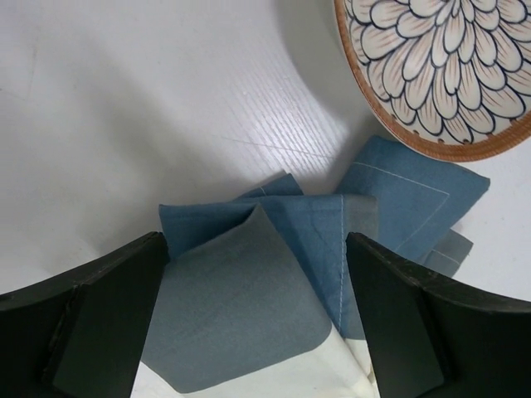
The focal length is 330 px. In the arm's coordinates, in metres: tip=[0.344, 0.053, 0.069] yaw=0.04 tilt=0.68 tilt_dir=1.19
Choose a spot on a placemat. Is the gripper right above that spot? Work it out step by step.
Placemat: at (250, 290)
Going straight down, the gripper lands at: (255, 239)
Error right in the image: about -0.003 m
Error up in the image: about -0.025 m
Image right, in the arm's axes = (cos(yaw), sin(yaw)) = (cos(0.04), sin(0.04)) = (0.999, 0.040)
Image up, in the arm's axes = (-sin(yaw), cos(yaw)) = (-0.040, 0.999)
Move = error right * image right + error up * image up = -0.003 * (0.999, 0.040) + (-0.025) * (-0.040, 0.999) = (-0.002, -0.025) m
Target = tip + move = (0.344, 0.053) + (-0.002, -0.025) = (0.342, 0.028) m
Length of the move = sqrt((-0.002)^2 + (-0.025)^2) = 0.025 m
Lined up (within 0.02 m)? 0.025 >= 0.02, so no
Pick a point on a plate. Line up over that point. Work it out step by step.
Plate: at (440, 67)
Going straight down, the gripper lands at: (255, 239)
Error right in the image: about 0.140 m
Error up in the image: about 0.083 m
Image right, in the arm's axes = (cos(yaw), sin(yaw)) = (cos(0.04), sin(0.04)) = (0.999, 0.040)
Image up, in the arm's axes = (-sin(yaw), cos(yaw)) = (-0.040, 0.999)
Move = error right * image right + error up * image up = 0.140 * (0.999, 0.040) + 0.083 * (-0.040, 0.999) = (0.137, 0.089) m
Target = tip + move = (0.344, 0.053) + (0.137, 0.089) = (0.481, 0.142) m
Length of the move = sqrt(0.137^2 + 0.089^2) = 0.163 m
Lined up already (within 0.02 m)? 0.163 >= 0.02, so no
